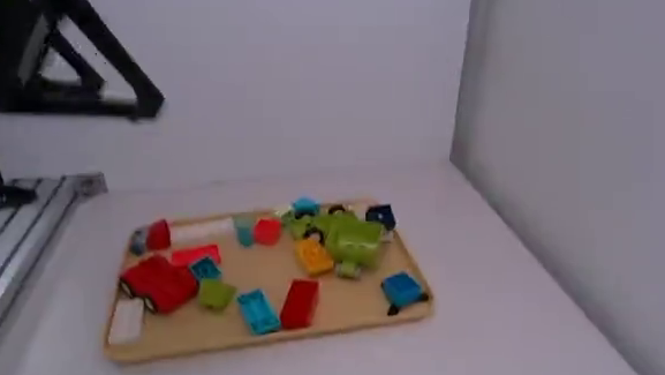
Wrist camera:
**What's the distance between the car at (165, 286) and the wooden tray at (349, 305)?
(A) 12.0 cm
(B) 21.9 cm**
(B)

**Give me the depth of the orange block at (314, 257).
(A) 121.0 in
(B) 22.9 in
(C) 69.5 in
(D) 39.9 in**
(B)

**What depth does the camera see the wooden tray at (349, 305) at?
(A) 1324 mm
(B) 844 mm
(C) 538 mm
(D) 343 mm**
(C)

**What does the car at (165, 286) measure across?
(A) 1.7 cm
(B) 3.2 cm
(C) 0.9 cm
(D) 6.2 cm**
(D)

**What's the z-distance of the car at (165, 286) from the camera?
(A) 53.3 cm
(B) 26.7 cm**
(A)

